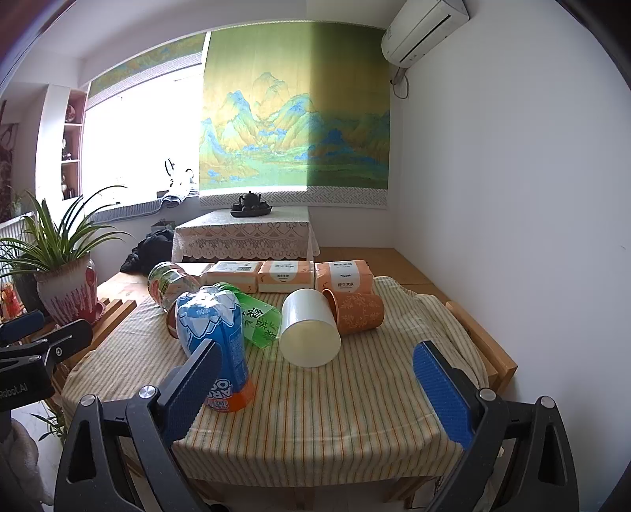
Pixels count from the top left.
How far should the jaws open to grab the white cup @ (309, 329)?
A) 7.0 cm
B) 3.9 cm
A
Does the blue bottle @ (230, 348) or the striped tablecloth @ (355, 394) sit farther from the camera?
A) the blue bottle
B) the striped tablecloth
B
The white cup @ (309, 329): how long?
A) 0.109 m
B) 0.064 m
A
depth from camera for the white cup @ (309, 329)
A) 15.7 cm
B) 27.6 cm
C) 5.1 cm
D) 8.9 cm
B
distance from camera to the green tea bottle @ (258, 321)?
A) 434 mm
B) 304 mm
B
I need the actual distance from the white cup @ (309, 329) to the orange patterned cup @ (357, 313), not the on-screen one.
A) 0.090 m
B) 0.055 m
A
